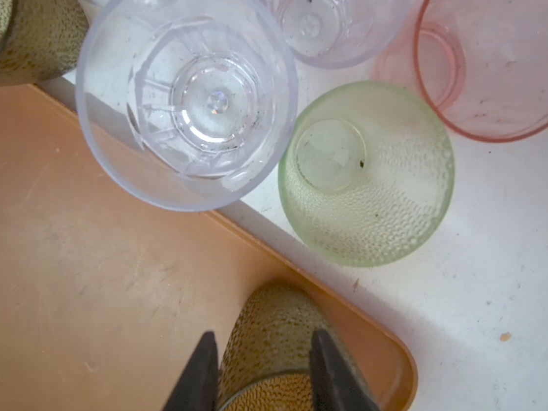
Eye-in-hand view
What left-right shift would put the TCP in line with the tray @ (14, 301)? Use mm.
left: 164

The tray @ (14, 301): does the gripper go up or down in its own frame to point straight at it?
down

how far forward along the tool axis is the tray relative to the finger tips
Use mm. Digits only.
100

